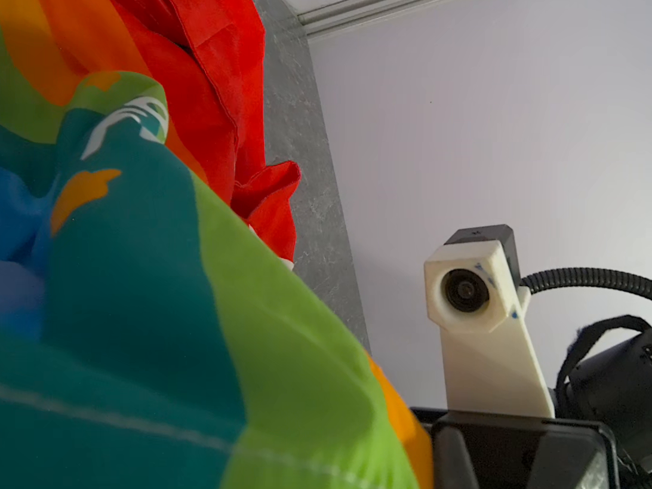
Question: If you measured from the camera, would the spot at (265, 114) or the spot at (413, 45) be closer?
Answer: spot at (265, 114)

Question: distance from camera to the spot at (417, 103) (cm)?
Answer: 69.3

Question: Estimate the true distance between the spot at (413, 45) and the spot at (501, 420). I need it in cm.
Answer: 68.5

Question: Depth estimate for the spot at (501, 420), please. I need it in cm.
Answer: 13.9

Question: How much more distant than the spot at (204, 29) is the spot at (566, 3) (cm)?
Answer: 29.8

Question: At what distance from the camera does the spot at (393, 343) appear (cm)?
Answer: 72.3

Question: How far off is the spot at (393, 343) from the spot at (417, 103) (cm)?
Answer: 40.4

